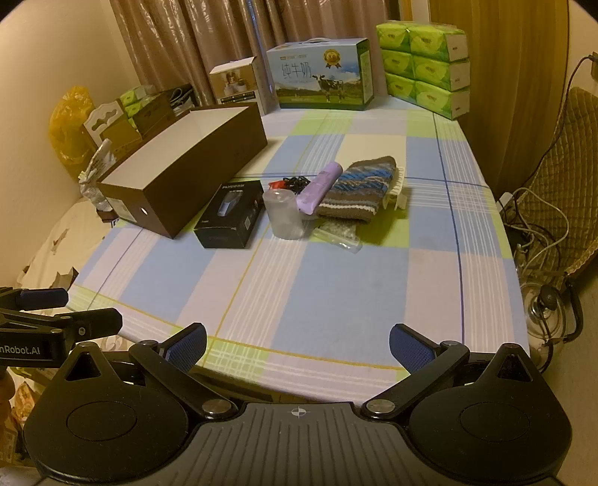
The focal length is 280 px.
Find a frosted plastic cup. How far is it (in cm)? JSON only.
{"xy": [279, 201], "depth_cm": 38.2}
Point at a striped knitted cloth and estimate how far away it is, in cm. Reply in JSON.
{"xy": [355, 194], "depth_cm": 38.7}
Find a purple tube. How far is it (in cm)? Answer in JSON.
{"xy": [316, 189], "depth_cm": 42.2}
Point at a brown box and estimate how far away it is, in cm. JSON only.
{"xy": [156, 189], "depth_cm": 41.9}
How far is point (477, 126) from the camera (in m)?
0.714
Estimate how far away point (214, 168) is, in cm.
52.2
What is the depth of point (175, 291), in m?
0.401
